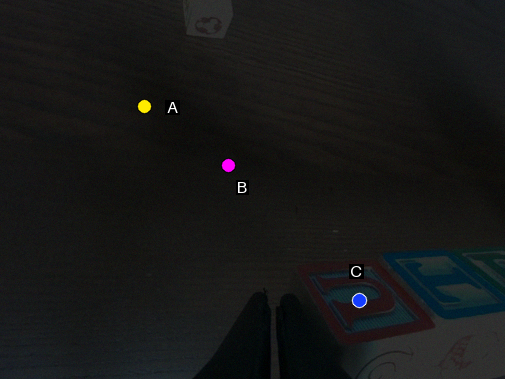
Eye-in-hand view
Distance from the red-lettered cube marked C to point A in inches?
Approx. 8.1 inches
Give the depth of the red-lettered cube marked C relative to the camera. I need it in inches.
Approx. 3.6 inches
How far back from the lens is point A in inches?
Approx. 9.7 inches
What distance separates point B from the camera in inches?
Approx. 10.1 inches
